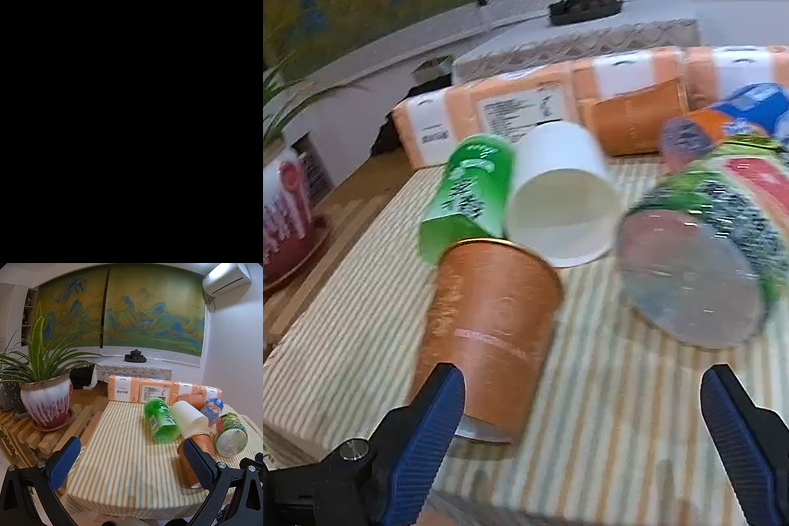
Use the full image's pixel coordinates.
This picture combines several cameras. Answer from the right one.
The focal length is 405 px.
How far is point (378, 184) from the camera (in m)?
1.282
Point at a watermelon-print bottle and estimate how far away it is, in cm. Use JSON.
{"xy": [710, 241], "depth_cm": 15.4}
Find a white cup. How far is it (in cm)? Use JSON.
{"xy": [563, 195], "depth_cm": 24.1}
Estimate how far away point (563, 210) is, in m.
0.248
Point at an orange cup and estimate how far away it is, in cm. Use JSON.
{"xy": [491, 326], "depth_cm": 17.0}
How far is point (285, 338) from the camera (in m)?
0.283
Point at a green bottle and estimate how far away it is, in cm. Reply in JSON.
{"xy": [465, 195], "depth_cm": 26.2}
